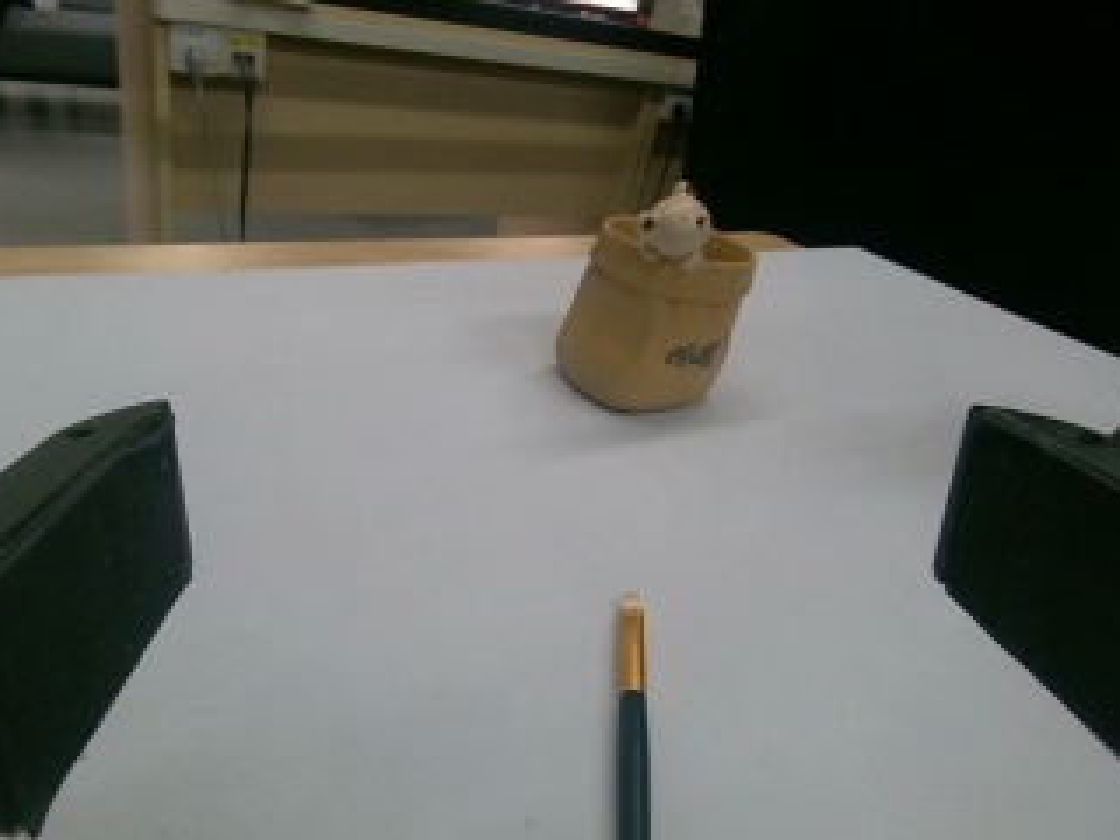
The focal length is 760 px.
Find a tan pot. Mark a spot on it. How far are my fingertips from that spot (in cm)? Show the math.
Where the fingertips would meet: pixel (550, 433), depth ≈ 11.2 cm
Tan pot: pixel (649, 320), depth ≈ 34.1 cm
Ahead = object depth − fingertip depth = 34.1 − 11.2 = 22.9 cm
Right of the fingertips ≈ 6.5 cm
Down from the fingertips ≈ -4.7 cm
Distance = √(ahead² + right² + down²) = √(22.9² + 6.5² + (-4.7)²) = 24.3 cm
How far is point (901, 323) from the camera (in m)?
0.551
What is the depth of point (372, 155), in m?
1.673
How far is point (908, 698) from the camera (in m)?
0.236
